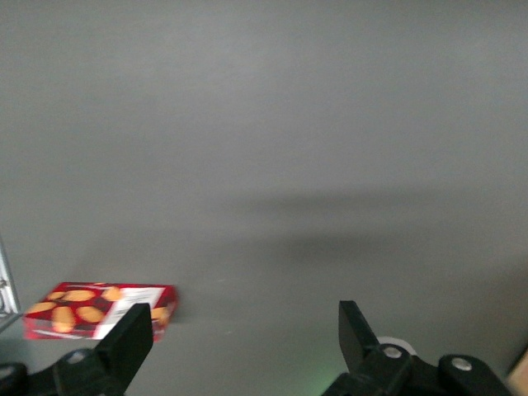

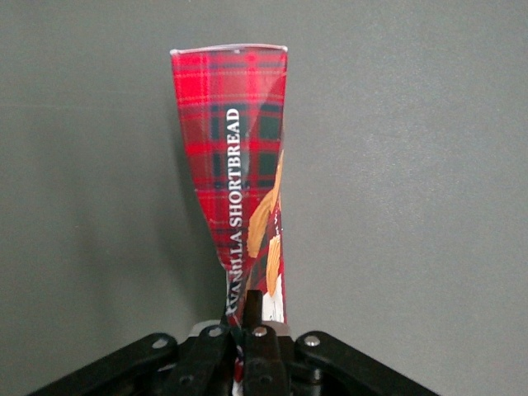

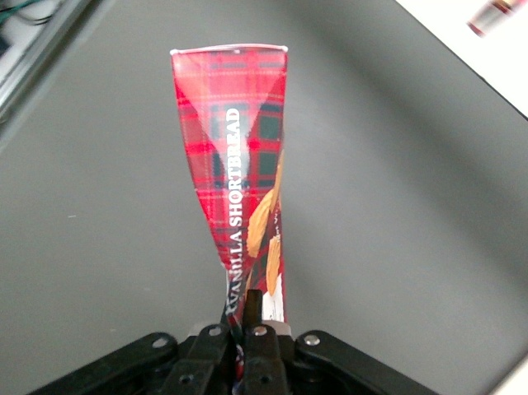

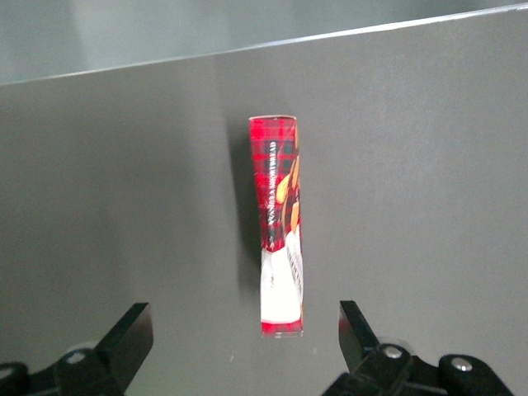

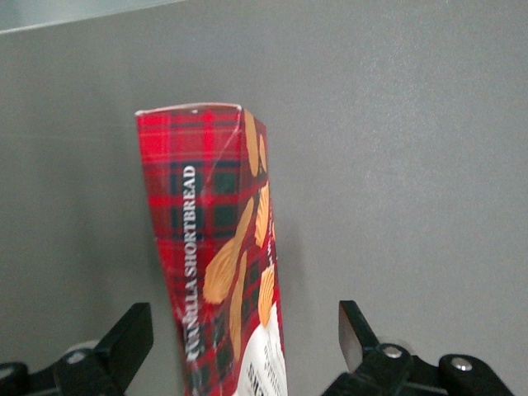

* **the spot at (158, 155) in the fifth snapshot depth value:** 0.12 meters
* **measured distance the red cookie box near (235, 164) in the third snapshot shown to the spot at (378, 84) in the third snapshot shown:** 0.49 meters
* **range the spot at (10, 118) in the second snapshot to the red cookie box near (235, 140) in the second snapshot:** 0.20 meters
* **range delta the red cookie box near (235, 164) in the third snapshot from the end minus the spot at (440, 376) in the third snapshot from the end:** -0.45 meters
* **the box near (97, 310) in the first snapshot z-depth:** 0.53 meters
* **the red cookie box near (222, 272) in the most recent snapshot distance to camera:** 0.12 meters
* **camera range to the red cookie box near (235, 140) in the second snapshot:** 0.12 meters
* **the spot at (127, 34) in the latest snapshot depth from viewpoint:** 0.21 meters
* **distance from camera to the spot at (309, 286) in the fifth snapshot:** 0.23 meters
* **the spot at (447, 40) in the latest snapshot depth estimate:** 0.21 meters
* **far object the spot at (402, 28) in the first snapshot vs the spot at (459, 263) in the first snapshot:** The spot at (459, 263) in the first snapshot
